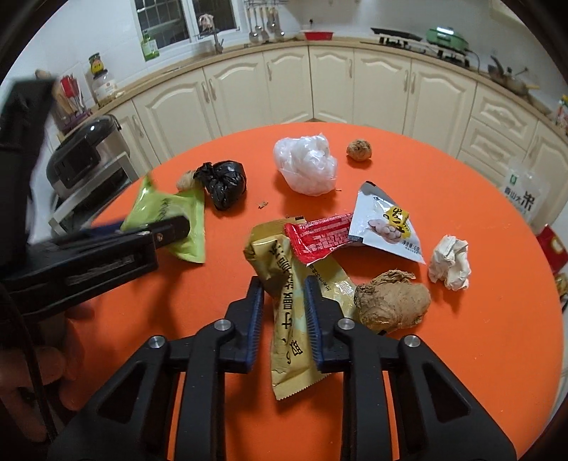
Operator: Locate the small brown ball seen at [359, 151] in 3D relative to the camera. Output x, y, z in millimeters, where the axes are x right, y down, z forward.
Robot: (79, -80, 202)
